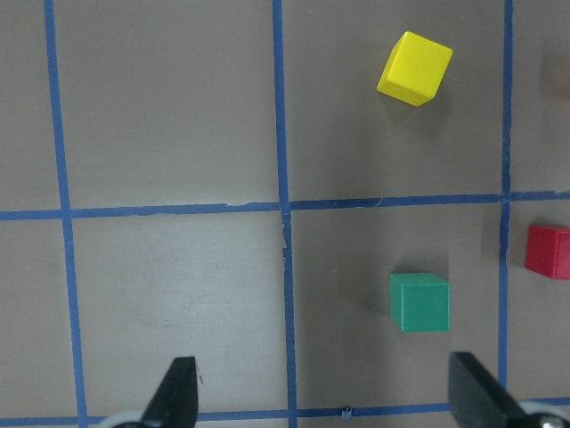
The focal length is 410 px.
Q1. what depth is the surface at column 530, row 107 at
Measure in inches. A rough figure will do.
A1. 17

Q2. Does the surface at column 118, row 201 fall at a range of less than 44 inches from the camera?
A2. Yes

Q3. What distance separates the surface at column 432, row 253 from the camera? Measure in inches. A rough figure will do.
A3. 18

Q4. What distance separates the surface at column 28, row 28 from the camera? Measure in inches. A rough figure will do.
A4. 17

Q5. camera to the surface at column 186, row 235 distance pls
Measure in inches. A rough figure will do.
A5. 18

Q6. Estimate how far from the lens the surface at column 109, row 358 is. Measure in inches. A rough figure will do.
A6. 18

Q7. Range to the surface at column 501, row 237? Measure in inches. A rough figure will do.
A7. 18

